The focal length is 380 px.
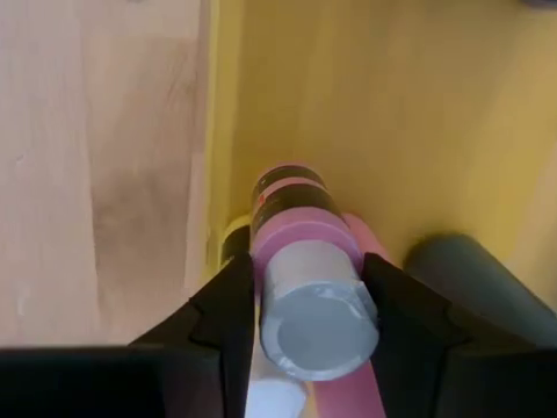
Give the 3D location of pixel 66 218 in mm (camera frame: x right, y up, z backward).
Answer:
(-107, -5, -189)

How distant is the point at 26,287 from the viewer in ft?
0.673

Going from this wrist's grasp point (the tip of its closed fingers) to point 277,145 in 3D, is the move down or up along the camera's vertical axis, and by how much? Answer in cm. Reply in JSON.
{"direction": "up", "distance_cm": 4.8}

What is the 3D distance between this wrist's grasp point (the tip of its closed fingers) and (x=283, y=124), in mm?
88

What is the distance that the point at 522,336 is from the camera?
14.6cm

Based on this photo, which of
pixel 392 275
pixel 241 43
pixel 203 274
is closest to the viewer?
pixel 392 275

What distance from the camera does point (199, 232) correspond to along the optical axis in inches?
7.84

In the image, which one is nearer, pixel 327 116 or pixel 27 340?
pixel 327 116

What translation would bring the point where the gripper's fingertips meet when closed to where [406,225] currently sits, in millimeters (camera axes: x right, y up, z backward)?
(62, 8, -100)

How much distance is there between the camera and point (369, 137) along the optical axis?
0.184m

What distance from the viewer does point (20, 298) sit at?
0.208 meters

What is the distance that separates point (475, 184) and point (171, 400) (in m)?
0.202

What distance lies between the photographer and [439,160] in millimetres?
193

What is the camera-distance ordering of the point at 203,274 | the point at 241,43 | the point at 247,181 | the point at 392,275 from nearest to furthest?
the point at 392,275, the point at 241,43, the point at 247,181, the point at 203,274

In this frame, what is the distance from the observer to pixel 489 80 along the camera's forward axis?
6.95 inches

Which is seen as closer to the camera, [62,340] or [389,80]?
[389,80]

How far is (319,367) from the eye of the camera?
0.087 m

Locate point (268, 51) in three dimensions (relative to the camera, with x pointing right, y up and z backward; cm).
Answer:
(-0.4, 6.8, -16.2)

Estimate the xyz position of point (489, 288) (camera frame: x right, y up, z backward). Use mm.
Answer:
(94, -36, -169)

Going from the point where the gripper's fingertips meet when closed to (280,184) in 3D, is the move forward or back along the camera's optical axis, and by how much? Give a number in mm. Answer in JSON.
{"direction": "forward", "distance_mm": 28}

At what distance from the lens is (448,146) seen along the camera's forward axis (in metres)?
0.190

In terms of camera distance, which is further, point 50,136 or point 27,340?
point 27,340

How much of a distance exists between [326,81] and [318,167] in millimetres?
41

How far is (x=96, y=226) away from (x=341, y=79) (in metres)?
0.141

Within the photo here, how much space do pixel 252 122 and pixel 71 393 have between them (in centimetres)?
15.2

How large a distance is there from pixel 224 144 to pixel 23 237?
11.5 cm

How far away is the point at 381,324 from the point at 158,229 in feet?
0.464
